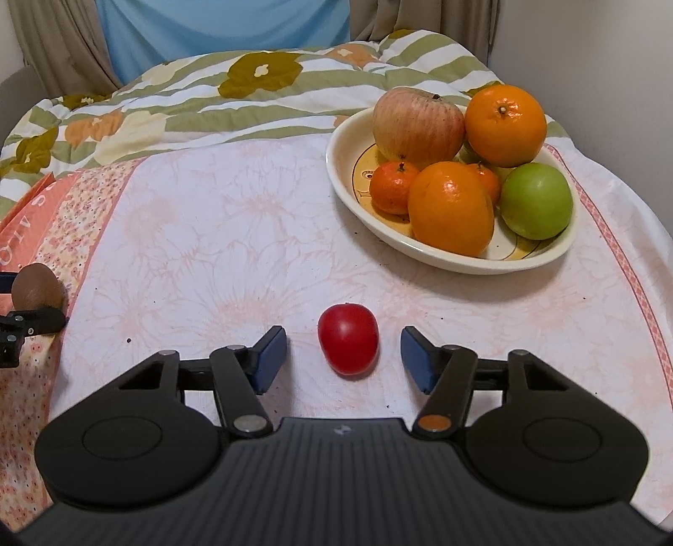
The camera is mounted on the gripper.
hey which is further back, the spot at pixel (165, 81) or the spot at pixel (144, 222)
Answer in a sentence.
Between the spot at pixel (144, 222) and the spot at pixel (165, 81), the one that lies farther from the camera is the spot at pixel (165, 81).
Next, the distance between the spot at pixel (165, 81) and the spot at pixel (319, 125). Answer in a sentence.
The segment joining the spot at pixel (165, 81) and the spot at pixel (319, 125) has a length of 0.727 meters.
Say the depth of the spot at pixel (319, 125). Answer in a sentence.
The distance between the lens and the spot at pixel (319, 125) is 0.622 meters.
